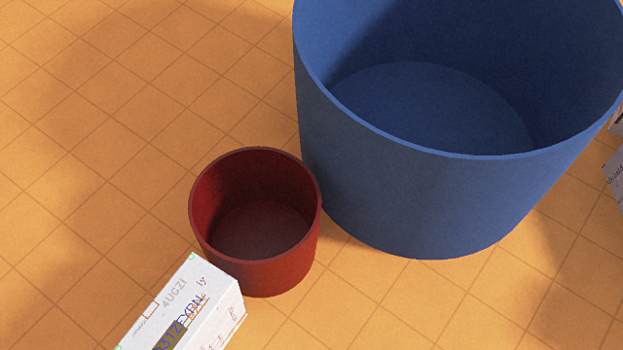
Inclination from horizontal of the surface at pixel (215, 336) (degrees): 90
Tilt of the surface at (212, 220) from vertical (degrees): 2
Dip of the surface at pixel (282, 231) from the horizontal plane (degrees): 0
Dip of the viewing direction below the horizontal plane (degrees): 59
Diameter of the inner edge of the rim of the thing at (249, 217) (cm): 6
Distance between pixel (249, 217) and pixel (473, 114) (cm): 15
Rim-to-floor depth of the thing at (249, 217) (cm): 5
